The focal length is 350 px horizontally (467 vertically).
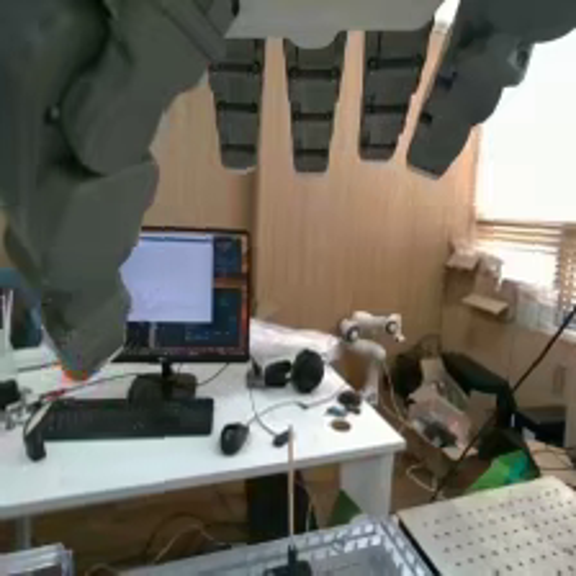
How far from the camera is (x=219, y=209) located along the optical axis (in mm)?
2755

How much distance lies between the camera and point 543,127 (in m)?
2.895

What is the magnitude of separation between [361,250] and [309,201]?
1.865 ft

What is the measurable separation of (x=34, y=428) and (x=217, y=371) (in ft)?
1.847

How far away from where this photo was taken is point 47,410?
954 millimetres

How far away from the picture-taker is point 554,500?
0.678 m

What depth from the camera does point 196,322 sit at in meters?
1.118

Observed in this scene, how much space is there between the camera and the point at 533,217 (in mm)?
2908

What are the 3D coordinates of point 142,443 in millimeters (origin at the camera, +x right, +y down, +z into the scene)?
(-372, 295, 875)

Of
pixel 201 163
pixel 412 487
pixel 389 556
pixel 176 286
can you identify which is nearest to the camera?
pixel 389 556

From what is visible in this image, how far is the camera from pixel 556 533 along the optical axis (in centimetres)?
60.5

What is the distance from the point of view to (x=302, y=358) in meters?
1.190

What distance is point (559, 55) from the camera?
2.843m

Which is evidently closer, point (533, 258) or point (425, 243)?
point (533, 258)

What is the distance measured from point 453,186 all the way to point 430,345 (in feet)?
3.797

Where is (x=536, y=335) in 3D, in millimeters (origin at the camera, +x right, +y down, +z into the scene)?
(1780, 269, 2545)

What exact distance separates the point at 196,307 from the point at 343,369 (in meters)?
2.062

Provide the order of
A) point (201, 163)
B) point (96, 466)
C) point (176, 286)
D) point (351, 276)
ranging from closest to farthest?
1. point (96, 466)
2. point (176, 286)
3. point (201, 163)
4. point (351, 276)

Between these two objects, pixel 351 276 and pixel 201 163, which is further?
pixel 351 276

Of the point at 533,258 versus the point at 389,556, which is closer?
the point at 389,556

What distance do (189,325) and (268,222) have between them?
1.672 meters

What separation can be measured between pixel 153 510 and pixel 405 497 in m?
1.440

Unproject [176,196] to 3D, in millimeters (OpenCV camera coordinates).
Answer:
(-870, -511, 2650)
